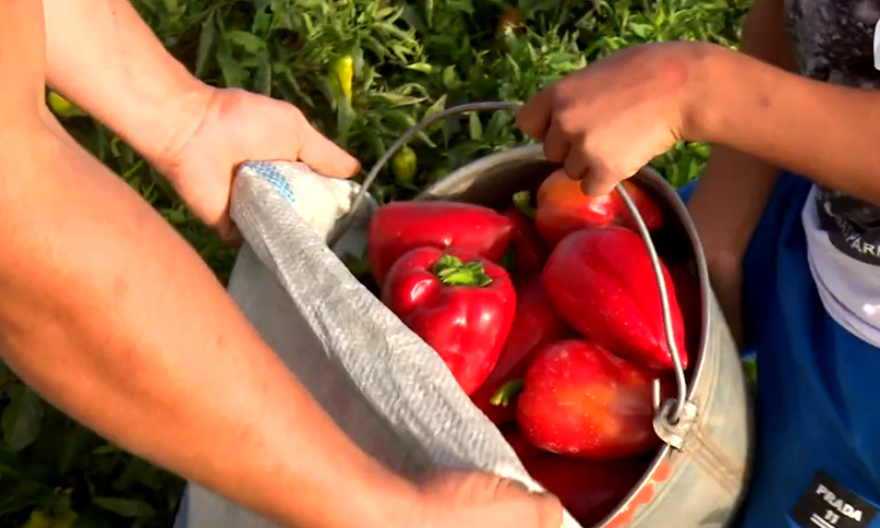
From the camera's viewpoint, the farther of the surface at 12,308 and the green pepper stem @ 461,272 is the green pepper stem @ 461,272.
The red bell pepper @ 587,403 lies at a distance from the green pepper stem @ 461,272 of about 13.5 cm.
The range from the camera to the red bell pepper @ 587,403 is 105.6 cm.
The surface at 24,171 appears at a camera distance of 85.0 cm.
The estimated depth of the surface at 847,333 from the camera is 112.5 cm.
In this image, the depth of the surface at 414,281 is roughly 111.6 cm.
